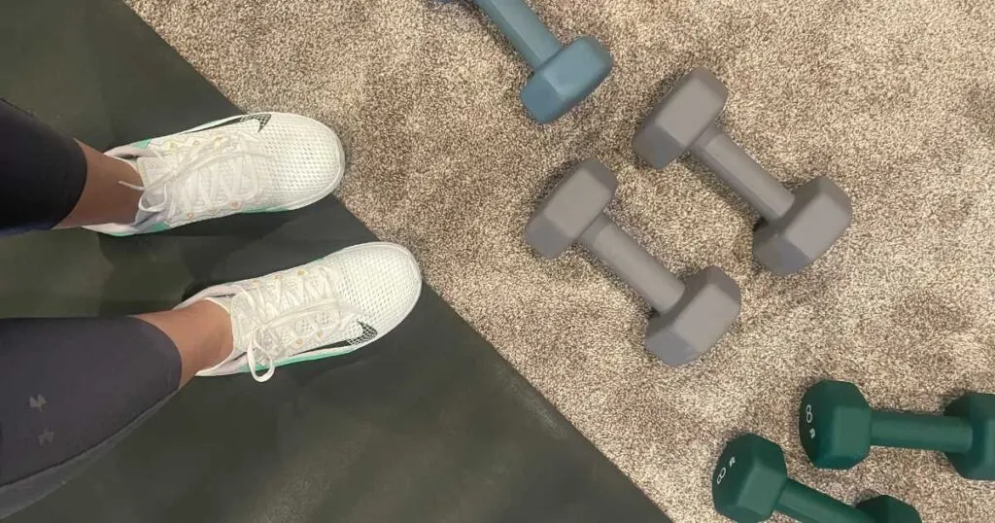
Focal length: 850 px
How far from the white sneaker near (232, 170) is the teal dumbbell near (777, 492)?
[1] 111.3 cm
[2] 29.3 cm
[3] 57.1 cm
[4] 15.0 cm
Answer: 3
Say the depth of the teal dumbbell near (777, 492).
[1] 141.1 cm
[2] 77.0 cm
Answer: 2
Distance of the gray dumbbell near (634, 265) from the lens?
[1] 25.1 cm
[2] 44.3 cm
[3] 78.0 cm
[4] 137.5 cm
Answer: 3
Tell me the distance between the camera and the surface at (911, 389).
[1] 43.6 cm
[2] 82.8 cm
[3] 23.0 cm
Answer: 2
